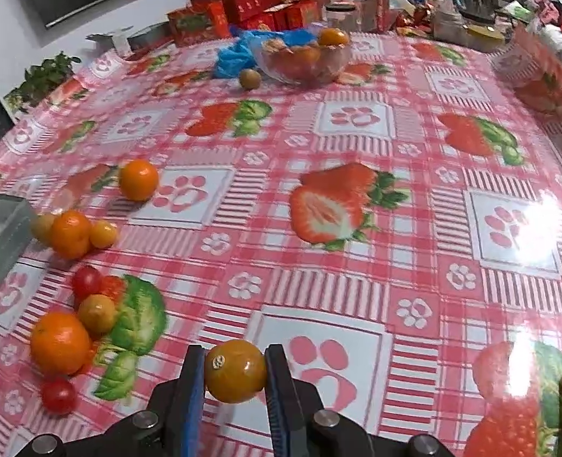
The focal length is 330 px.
<question>Which one is closer up, the spot at pixel <332, 69> or the spot at pixel <63, 108>?</question>
<answer>The spot at pixel <332, 69>.</answer>
<question>camera distance: the spot at pixel <115, 217> less than the spot at pixel <359, 51>?</question>
<answer>Yes.</answer>
<question>Is the spot at pixel <200, 70> nearer the camera than the spot at pixel <33, 103>, or is it the reverse?</question>
<answer>The spot at pixel <200, 70>.</answer>
<question>Guess how far the spot at pixel <117, 151> is from the lens. Measure in cm.</question>
<answer>Roughly 32.9 cm.</answer>
